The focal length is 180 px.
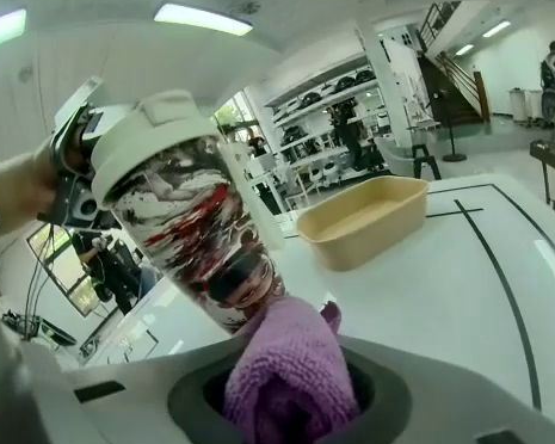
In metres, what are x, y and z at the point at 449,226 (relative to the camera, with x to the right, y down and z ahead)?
(0.210, -0.001, 0.167)

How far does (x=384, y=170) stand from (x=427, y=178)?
175.6 centimetres

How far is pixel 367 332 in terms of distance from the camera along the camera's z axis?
12.1 centimetres

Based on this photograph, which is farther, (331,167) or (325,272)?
(331,167)

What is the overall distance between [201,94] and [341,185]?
3.665m

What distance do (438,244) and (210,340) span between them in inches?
11.70

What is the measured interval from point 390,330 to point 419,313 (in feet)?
0.094

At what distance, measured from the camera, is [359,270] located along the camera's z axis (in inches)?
7.21

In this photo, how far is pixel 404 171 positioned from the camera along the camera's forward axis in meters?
1.072

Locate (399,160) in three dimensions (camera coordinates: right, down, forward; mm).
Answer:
(796, -430, 1034)

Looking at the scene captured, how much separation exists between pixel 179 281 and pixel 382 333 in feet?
0.509

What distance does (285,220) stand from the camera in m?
0.436

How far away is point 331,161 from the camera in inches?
131.97

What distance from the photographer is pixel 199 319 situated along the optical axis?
242 millimetres

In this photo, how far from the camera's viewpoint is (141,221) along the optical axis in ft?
0.287

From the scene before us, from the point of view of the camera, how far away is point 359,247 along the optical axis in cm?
17.6

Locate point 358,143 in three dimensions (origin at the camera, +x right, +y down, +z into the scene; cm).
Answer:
(121.0, -122.2, 252.3)

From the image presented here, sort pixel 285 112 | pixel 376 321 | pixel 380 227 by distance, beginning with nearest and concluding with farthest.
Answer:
pixel 376 321 < pixel 380 227 < pixel 285 112

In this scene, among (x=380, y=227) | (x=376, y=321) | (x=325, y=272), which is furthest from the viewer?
(x=325, y=272)

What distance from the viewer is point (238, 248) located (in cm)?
11.1

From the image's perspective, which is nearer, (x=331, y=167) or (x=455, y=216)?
(x=455, y=216)

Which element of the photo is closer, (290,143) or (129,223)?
(129,223)

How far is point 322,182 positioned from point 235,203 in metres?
3.488
